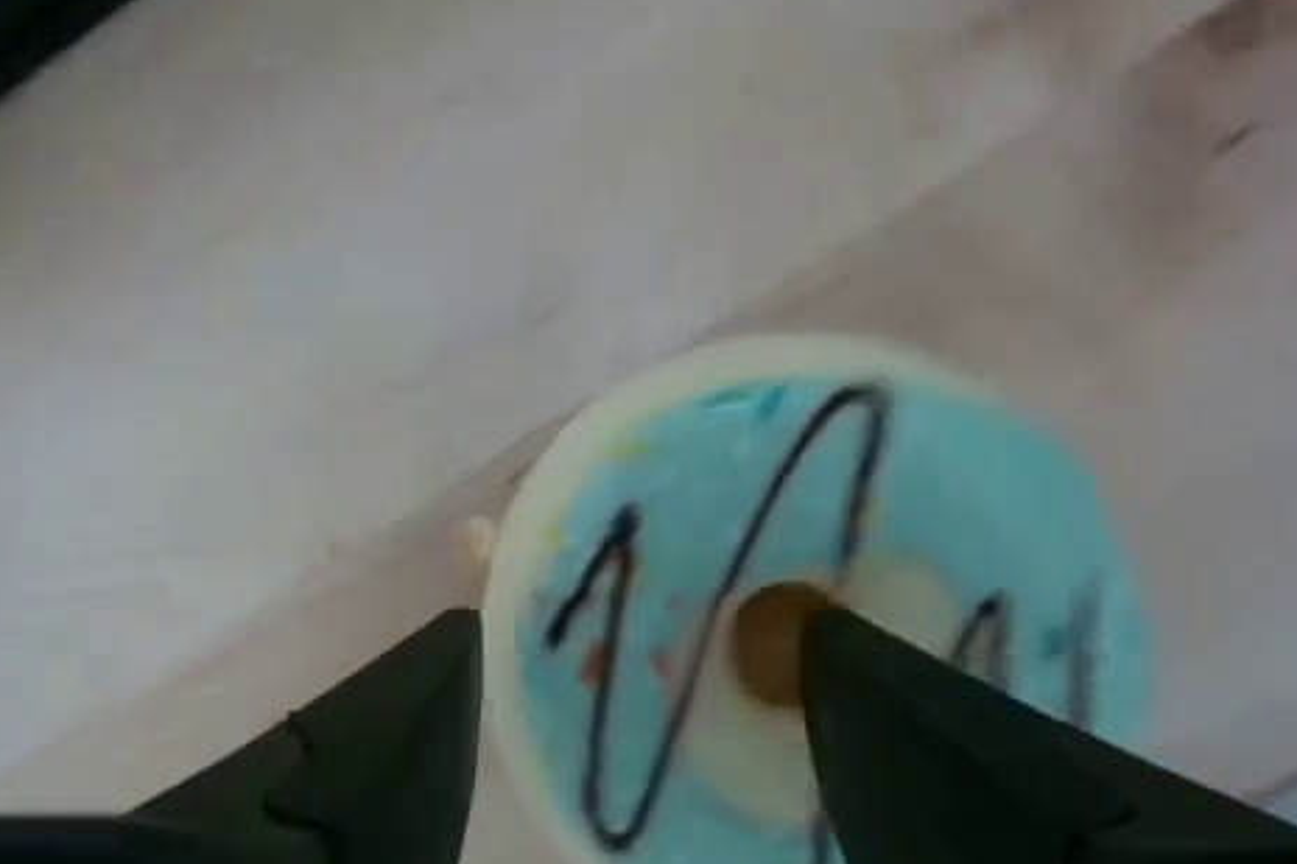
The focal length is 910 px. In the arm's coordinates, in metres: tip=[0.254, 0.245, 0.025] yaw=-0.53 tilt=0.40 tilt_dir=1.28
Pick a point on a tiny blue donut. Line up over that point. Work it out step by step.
Tiny blue donut: at (798, 473)
Spot straight below the gripper: (649, 654)
Gap right in the picture ≈ 0.017 m
Gap up in the picture ≈ 0.022 m
Picture right, in the arm's axes = (cos(yaw), sin(yaw)) = (cos(-0.53), sin(-0.53)) = (0.863, -0.506)
Picture up, in the arm's axes = (-sin(yaw), cos(yaw)) = (0.506, 0.863)
Move = gap right × picture right + gap up × picture up = 0.017 × (0.863, -0.506) + 0.022 × (0.506, 0.863) = (0.026, 0.010) m
Goal = tip + move = (0.254, 0.245) + (0.026, 0.010) = (0.280, 0.255) m
Distance to move = √(0.026² + 0.010²) = 0.028 m
Lined up before the move (within 0.02 m)? 0.028 ≥ 0.02, so no
